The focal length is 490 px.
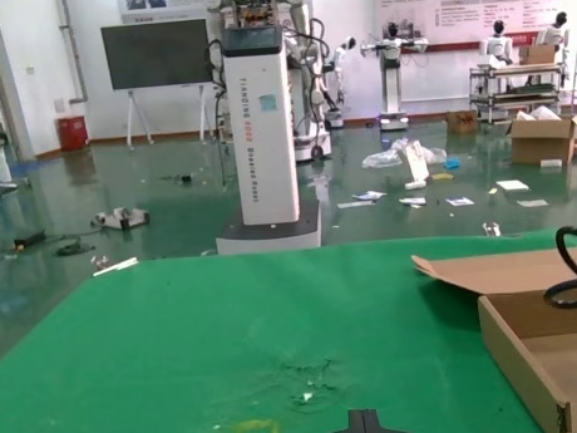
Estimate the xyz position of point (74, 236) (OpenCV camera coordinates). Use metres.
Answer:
(-1.453, 0.141, 3.468)

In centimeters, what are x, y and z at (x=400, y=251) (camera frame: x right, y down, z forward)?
(17.9, 5.6, 77.1)

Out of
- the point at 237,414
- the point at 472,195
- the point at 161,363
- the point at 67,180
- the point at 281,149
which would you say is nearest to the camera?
the point at 237,414

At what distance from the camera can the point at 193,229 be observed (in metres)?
3.493

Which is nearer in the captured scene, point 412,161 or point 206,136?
point 412,161

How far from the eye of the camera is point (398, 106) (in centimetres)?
593.3

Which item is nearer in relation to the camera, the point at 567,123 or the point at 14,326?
the point at 14,326

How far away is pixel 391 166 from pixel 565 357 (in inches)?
157.77

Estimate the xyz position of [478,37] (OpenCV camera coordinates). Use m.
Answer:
(2.277, -2.149, 5.817)

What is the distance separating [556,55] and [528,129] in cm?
175.6

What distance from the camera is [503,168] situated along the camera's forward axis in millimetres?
3999

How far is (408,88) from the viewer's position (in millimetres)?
6056

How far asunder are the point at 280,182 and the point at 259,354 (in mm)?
1775

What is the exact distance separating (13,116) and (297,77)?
376.0 cm

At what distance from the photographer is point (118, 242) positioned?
3.309 meters

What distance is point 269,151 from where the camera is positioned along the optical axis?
2248mm

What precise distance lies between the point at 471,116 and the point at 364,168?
190.9 cm

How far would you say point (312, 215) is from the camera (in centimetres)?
247.5

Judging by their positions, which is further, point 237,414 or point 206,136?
point 206,136

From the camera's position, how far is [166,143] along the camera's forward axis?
21.058ft

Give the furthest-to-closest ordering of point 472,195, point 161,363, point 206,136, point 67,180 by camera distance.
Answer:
point 206,136 > point 67,180 > point 472,195 > point 161,363

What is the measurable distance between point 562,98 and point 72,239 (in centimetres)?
508.2

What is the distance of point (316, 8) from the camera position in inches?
232.66
